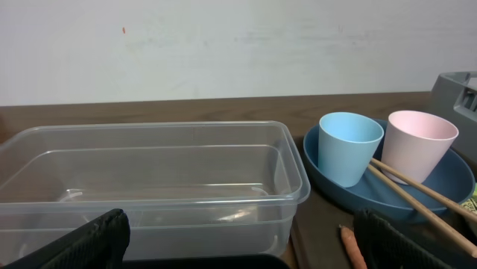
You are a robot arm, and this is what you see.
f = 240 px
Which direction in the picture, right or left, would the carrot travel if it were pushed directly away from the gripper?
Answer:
right
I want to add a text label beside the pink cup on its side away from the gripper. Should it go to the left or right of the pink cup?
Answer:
right
